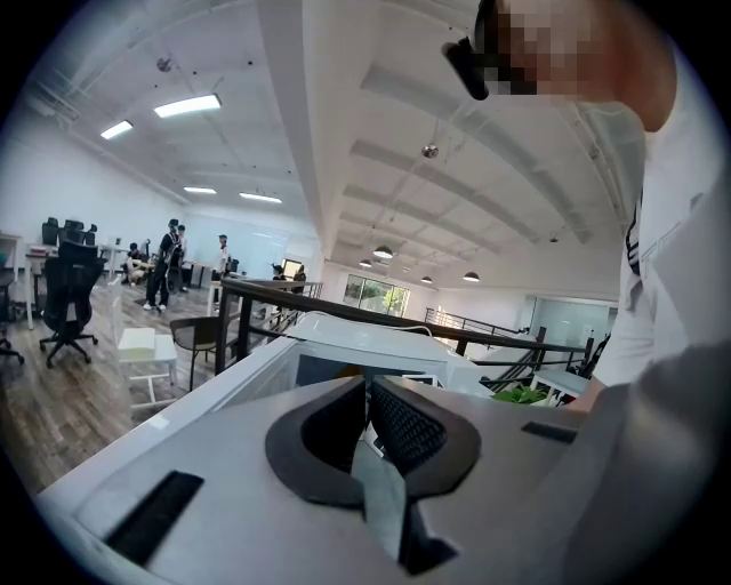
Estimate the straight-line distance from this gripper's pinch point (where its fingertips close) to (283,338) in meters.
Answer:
0.251

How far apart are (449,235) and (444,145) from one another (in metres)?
3.476

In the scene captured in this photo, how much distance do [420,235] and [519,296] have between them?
3956 millimetres

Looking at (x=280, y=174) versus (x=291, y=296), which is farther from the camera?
(x=280, y=174)

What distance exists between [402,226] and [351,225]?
1.870 metres

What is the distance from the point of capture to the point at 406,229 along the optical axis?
18.894 feet

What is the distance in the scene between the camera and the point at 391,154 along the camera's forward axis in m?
2.875

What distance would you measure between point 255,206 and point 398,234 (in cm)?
493.5

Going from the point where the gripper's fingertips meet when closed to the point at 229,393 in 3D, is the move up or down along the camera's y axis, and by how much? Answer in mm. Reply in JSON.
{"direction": "down", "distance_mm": 40}

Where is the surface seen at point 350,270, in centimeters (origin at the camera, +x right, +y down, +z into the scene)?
(-67.4, -81.6, 653.2)

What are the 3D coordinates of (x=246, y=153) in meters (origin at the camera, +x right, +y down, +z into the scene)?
(-3.041, -3.458, 3.094)

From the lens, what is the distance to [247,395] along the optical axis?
146 mm

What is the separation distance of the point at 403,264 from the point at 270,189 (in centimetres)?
535.3

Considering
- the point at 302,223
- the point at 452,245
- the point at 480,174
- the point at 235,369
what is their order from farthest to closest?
the point at 452,245
the point at 302,223
the point at 480,174
the point at 235,369

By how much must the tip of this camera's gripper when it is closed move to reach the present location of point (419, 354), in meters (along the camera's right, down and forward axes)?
(0.114, 0.096, 0.273)

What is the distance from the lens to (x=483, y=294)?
5659 mm

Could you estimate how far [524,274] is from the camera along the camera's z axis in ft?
14.033

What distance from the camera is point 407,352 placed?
0.381 m

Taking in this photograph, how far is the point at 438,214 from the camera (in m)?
4.630

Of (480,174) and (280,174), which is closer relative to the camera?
(480,174)

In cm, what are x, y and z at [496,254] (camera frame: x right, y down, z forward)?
(458.8, -133.4, 527.1)

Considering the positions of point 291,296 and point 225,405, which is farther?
point 291,296

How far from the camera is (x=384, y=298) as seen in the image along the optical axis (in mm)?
6406

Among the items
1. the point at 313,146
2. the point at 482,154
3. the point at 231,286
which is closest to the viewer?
the point at 231,286

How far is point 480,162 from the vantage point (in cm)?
233.9

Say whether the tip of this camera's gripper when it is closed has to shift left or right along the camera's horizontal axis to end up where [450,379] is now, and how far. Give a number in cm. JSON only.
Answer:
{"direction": "right", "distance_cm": 18.7}

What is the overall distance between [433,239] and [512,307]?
3630 mm
